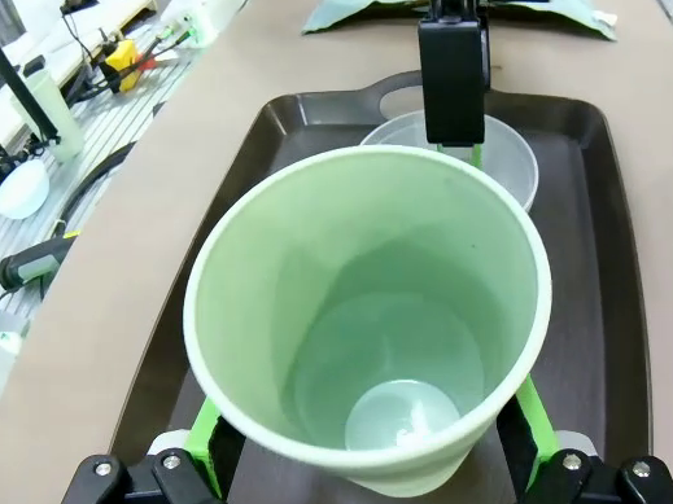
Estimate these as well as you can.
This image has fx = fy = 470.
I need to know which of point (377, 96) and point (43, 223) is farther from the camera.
point (43, 223)
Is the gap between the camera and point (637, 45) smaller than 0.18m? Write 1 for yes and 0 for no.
0
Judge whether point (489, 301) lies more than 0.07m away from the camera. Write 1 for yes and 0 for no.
1
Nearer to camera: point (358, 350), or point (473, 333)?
point (473, 333)
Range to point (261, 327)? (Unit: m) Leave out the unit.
0.133
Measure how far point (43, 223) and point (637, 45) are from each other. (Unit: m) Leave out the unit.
0.859
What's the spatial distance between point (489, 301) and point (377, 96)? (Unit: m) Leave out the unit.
0.292
